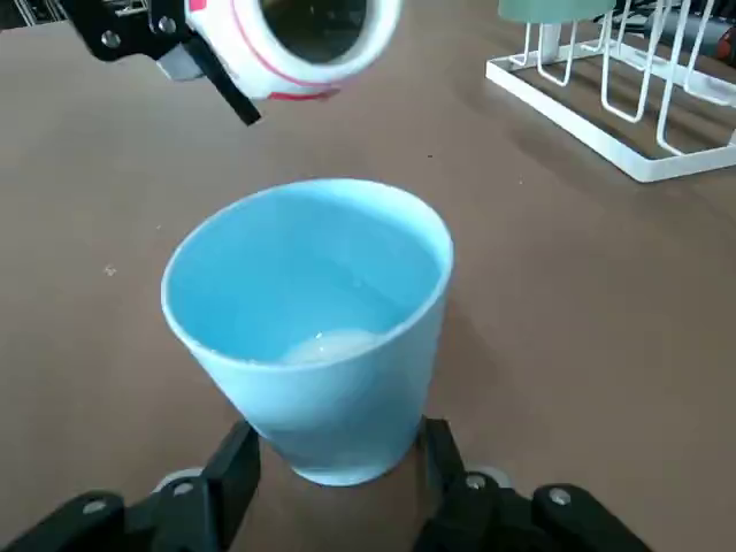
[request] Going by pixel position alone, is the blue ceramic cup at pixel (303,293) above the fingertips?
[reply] yes
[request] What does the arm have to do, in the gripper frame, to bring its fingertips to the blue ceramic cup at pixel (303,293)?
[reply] left 1.5 centimetres; up 4.8 centimetres; forward 1.1 centimetres
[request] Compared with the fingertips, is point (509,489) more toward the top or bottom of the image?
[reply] bottom
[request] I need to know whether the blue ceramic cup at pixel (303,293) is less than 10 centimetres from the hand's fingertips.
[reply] yes
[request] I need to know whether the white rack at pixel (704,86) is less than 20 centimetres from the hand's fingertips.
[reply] no
